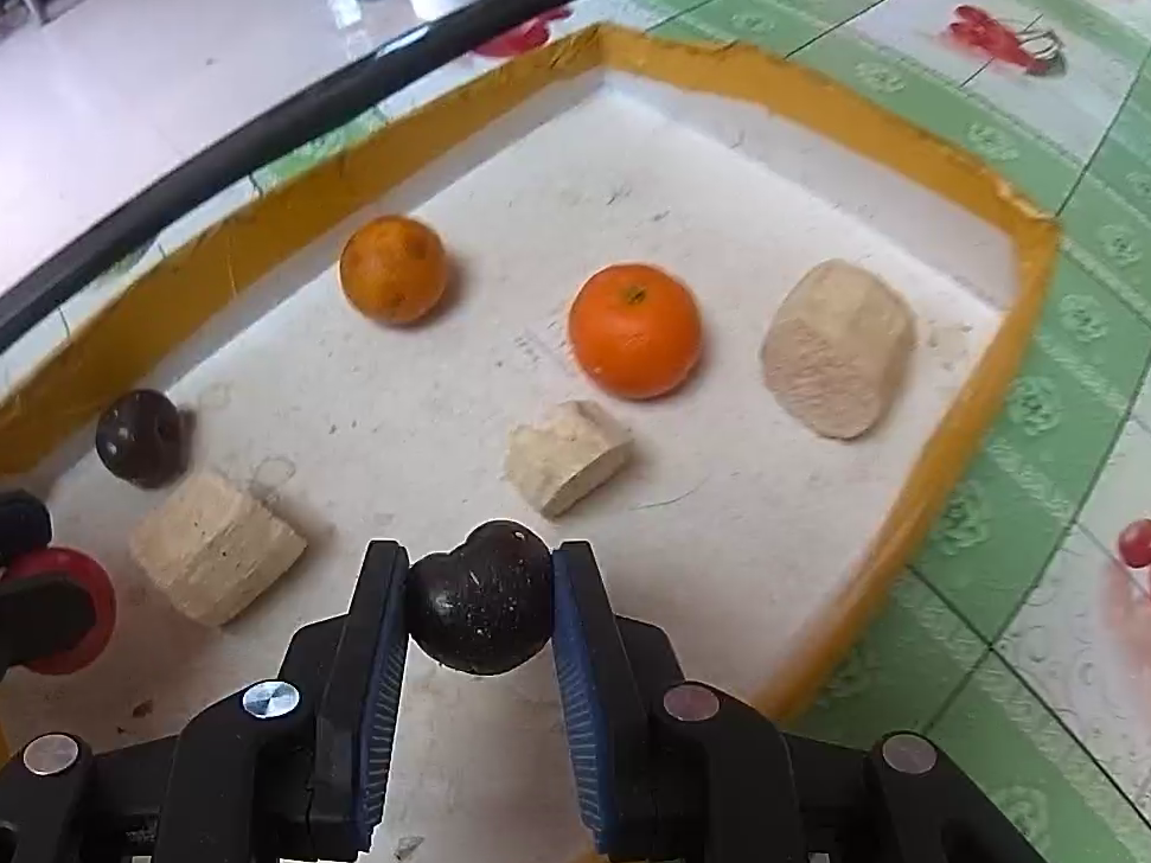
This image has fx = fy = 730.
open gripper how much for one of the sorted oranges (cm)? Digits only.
3.5
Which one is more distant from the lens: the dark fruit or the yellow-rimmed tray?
yellow-rimmed tray
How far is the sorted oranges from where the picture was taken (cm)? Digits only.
17.6
